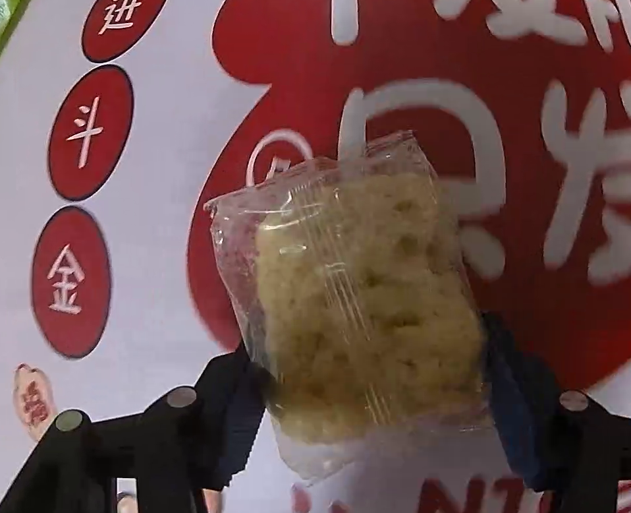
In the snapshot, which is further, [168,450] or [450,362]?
[450,362]

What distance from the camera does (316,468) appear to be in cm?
12.3

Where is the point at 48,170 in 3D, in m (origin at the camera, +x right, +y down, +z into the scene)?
(-0.127, -0.036, 0.157)

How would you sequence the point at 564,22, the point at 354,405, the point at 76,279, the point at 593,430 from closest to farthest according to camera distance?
1. the point at 593,430
2. the point at 354,405
3. the point at 564,22
4. the point at 76,279

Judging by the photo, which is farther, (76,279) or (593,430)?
(76,279)

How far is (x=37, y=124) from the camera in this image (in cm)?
16.2

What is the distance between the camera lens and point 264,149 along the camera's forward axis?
0.137 meters

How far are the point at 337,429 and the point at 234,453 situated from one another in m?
0.026

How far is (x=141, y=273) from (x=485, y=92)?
14.0 centimetres

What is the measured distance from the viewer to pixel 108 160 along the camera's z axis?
0.492 ft

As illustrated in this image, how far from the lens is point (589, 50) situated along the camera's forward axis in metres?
0.116

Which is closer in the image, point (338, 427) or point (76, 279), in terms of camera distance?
point (338, 427)

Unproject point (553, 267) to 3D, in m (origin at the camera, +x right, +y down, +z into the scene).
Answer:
(0.077, 0.005, 0.115)

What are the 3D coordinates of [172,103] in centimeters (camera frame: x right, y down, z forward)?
(-5.8, -5.8, 14.6)

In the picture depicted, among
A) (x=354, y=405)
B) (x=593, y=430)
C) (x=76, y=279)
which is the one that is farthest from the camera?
(x=76, y=279)

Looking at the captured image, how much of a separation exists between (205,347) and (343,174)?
7.8 centimetres

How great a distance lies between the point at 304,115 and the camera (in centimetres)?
13.5

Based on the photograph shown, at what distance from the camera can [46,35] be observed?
170 mm

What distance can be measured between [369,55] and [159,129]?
0.280 feet

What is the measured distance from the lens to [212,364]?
3.78 inches

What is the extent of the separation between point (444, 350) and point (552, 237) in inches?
2.34

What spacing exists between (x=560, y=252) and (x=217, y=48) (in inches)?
5.86

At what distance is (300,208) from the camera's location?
0.318 ft
